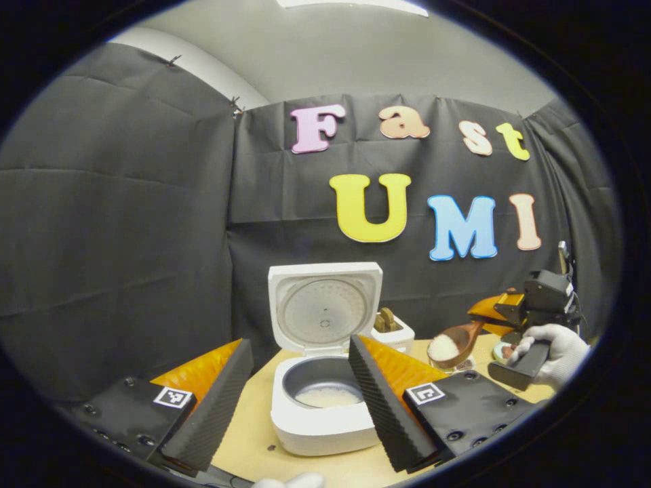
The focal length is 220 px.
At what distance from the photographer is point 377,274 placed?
1.562 feet

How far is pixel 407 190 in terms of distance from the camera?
901 millimetres

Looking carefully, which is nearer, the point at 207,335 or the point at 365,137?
the point at 207,335

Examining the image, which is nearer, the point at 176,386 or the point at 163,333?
the point at 176,386

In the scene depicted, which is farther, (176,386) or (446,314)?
(446,314)

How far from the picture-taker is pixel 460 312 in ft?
2.802

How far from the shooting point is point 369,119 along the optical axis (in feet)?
3.093

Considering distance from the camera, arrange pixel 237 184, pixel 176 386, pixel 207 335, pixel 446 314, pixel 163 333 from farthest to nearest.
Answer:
1. pixel 237 184
2. pixel 446 314
3. pixel 207 335
4. pixel 163 333
5. pixel 176 386

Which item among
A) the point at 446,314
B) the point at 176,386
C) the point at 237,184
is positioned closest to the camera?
the point at 176,386

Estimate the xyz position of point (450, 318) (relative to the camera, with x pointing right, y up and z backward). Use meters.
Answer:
(0.617, -0.399, -0.864)

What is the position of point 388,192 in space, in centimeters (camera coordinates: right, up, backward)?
(28.3, 25.6, -90.1)

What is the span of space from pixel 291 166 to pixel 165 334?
1.024 m

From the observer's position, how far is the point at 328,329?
51.2 centimetres

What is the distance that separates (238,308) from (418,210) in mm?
1013

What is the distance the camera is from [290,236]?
97.3cm

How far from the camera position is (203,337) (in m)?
0.760

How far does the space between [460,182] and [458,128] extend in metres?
0.369

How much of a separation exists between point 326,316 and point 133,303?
64.2 centimetres

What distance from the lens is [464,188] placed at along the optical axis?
2.772 ft

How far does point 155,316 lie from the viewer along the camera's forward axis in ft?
1.846

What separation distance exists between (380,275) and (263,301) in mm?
696

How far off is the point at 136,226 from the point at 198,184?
38.1 cm

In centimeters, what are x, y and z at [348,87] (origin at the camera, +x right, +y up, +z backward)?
(37.5, 216.5, -199.2)
